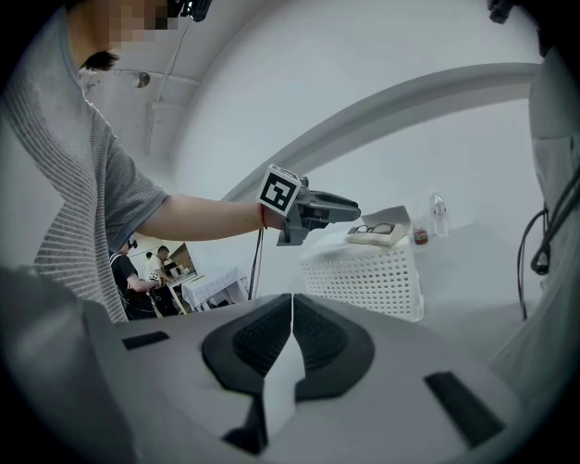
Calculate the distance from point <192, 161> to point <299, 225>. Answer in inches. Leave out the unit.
68.5
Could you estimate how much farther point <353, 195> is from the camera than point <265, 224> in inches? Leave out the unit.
16.5
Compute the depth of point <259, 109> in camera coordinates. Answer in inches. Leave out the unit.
27.5
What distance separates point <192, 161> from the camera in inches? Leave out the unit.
51.7
